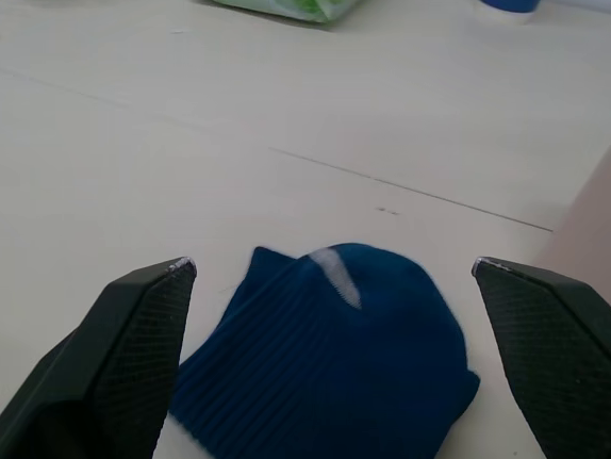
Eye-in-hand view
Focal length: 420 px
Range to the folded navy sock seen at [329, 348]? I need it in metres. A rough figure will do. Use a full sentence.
The depth of the folded navy sock seen at [329, 348] is 0.15 metres.
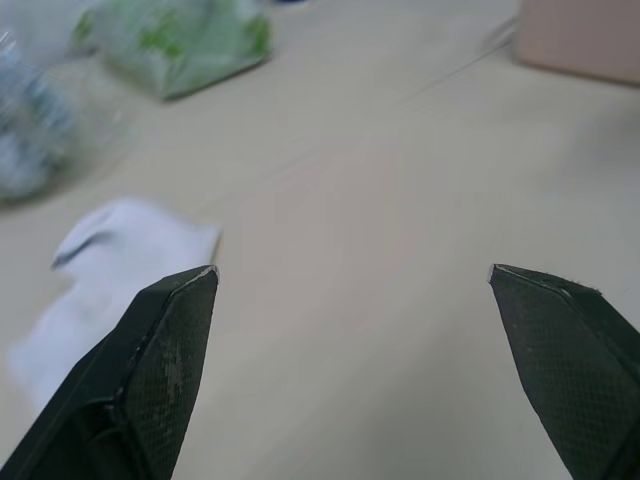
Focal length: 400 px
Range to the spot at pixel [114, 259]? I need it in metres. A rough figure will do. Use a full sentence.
The depth of the spot at pixel [114, 259] is 0.25 metres.
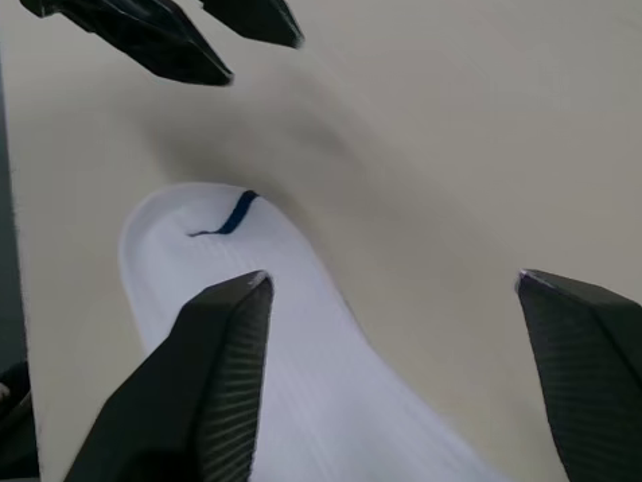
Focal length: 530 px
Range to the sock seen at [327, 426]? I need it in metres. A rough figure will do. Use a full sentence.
The depth of the sock seen at [327, 426] is 0.18 metres.
